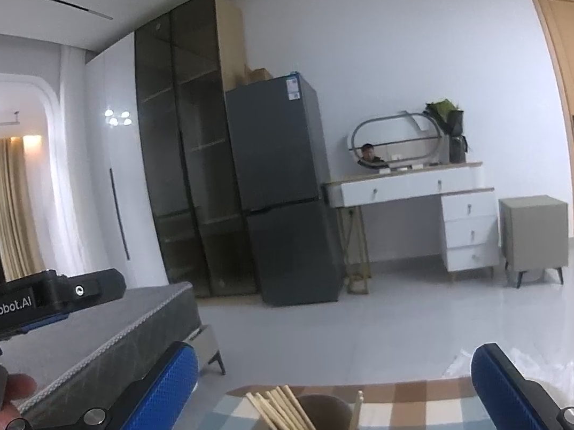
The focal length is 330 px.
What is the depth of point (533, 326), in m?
1.28
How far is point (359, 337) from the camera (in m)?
1.55
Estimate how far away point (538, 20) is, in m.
1.77
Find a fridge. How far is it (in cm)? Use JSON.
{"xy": [272, 118], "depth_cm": 179.6}
